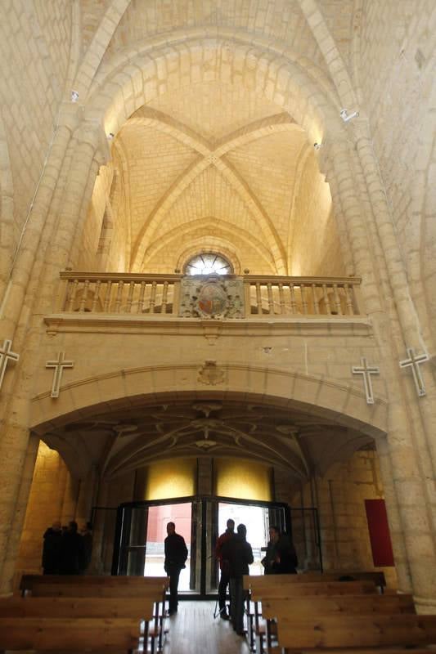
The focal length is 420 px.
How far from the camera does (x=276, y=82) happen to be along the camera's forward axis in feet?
32.5

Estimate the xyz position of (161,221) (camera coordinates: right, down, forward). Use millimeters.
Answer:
(-2060, -3867, 15383)

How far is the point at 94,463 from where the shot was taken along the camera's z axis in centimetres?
988

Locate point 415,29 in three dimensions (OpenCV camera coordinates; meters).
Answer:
(3.13, -4.73, 6.69)

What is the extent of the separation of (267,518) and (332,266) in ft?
20.2

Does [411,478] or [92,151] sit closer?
[411,478]

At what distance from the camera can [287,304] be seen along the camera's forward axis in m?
11.5

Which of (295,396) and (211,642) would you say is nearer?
(211,642)

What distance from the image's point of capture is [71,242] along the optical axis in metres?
7.08

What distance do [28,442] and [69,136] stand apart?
18.7 ft

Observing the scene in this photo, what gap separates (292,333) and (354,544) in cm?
618

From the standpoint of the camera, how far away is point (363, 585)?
5387 mm

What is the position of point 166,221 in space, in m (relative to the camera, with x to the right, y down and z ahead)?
(-1.91, -3.90, 15.63)

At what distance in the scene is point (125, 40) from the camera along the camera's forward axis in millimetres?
9617

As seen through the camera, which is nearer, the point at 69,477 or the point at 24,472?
the point at 24,472

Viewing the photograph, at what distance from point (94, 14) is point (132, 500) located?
1153 cm

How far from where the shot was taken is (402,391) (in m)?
5.82

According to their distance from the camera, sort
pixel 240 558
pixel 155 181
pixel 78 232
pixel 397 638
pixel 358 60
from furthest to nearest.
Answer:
pixel 155 181 > pixel 358 60 > pixel 78 232 > pixel 240 558 > pixel 397 638

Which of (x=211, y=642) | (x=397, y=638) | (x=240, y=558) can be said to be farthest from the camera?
(x=240, y=558)

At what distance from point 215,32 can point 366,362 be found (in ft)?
28.8

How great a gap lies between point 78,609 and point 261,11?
1198 cm

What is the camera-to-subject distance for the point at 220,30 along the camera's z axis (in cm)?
1005

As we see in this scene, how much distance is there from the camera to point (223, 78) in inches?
420
